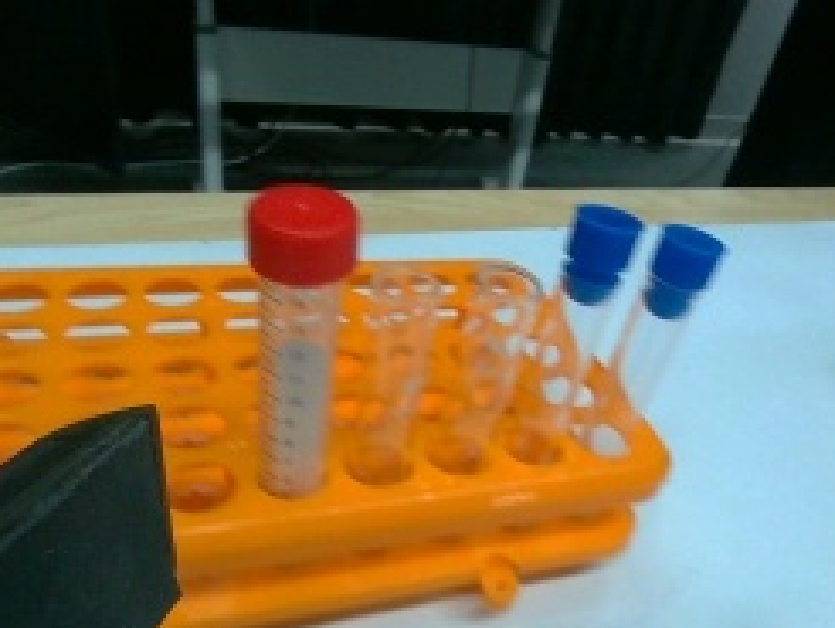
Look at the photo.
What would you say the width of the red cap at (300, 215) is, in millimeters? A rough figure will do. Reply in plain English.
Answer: 20 millimetres
